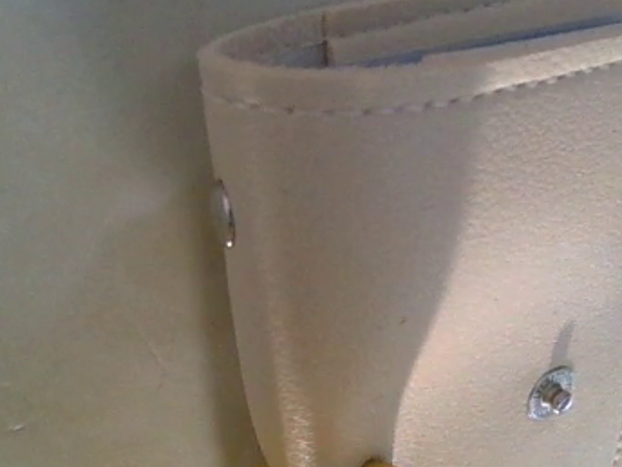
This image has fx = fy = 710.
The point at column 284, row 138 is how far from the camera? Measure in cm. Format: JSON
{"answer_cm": 6.6}
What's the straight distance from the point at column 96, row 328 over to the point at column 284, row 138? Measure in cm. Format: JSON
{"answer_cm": 3.4}
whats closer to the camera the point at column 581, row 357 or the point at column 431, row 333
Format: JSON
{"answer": "point at column 431, row 333"}
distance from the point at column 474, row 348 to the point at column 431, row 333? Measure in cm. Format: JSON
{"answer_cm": 0.9}
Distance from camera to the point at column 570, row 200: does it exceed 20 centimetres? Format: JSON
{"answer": false}
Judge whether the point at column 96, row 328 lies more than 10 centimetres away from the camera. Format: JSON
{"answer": false}
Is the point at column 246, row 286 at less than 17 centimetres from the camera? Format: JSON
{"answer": true}
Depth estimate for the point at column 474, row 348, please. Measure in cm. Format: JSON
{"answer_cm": 8.9}
